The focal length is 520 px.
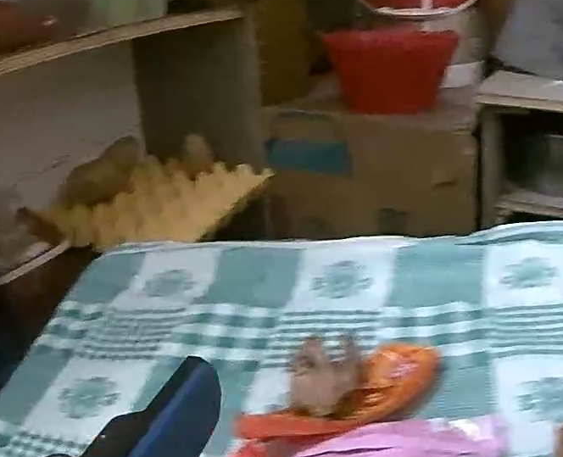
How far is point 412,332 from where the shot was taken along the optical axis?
14.67 inches

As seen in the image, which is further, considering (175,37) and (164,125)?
(164,125)

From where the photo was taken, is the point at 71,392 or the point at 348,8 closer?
the point at 71,392

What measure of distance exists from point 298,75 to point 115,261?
1.934ft

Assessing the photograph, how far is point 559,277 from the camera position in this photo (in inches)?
15.71

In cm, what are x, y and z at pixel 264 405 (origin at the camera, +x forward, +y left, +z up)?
(32.7, 1.5, -11.3)

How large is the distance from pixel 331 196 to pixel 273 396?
54.1cm

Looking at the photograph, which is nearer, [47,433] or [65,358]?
[47,433]

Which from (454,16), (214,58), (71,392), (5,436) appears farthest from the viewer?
(454,16)

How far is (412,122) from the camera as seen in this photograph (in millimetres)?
748

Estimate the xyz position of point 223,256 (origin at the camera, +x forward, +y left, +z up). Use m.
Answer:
(0.489, 0.055, -0.026)

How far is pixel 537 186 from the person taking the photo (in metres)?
0.868

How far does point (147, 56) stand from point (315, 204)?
412 mm

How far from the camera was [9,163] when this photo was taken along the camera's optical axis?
717 mm

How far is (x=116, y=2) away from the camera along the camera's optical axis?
62.3 centimetres

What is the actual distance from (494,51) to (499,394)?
0.842 metres

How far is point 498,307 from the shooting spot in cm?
37.8

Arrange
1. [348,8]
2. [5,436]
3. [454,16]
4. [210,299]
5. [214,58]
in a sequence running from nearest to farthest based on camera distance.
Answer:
[5,436]
[210,299]
[214,58]
[454,16]
[348,8]

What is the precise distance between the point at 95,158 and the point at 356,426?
29.28 inches

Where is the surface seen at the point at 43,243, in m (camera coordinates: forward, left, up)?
(0.573, 0.285, -0.019)

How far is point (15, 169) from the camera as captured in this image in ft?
2.388

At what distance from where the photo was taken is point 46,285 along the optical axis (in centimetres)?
55.5

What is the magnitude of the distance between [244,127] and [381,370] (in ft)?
1.941
